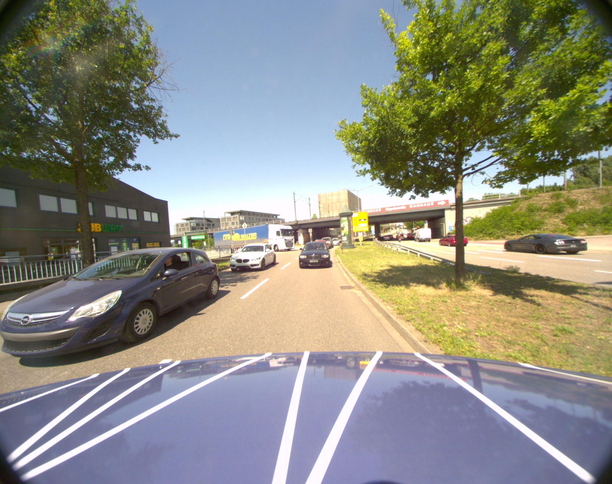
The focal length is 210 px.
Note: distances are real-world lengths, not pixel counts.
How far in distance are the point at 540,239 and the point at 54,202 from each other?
1300 inches

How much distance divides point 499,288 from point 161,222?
29842mm

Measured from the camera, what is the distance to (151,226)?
926 inches

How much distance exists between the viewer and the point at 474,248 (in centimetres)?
2222

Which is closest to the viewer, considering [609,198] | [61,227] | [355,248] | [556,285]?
[556,285]

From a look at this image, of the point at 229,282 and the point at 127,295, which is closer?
the point at 127,295

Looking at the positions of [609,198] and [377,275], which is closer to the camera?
[377,275]

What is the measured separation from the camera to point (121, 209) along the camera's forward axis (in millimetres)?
19916

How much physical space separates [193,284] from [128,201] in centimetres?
2204

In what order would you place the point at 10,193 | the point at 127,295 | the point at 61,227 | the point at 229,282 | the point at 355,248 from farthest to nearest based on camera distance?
the point at 355,248
the point at 61,227
the point at 10,193
the point at 229,282
the point at 127,295

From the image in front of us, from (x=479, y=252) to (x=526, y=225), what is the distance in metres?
19.9

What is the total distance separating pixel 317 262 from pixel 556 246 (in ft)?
49.1

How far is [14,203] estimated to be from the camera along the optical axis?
41.1ft

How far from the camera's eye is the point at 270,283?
8.60 meters

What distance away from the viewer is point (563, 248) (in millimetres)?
12948

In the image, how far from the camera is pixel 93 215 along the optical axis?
17125 millimetres

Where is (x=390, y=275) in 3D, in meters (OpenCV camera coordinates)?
(3.35, 1.24, 8.63)

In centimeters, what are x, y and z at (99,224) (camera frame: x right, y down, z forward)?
(-1694, -165, 1751)

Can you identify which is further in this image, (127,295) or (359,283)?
(359,283)

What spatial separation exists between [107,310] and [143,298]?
48 centimetres

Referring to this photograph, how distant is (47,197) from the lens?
47.1 ft

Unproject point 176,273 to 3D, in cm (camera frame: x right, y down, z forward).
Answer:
(-300, 66, 494)

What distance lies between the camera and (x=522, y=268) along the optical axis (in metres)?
9.79
